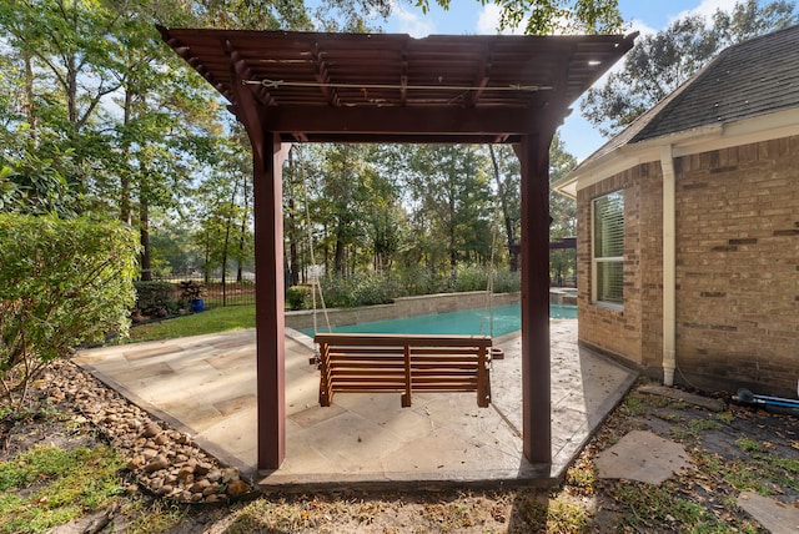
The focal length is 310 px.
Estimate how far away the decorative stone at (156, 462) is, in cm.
242.0
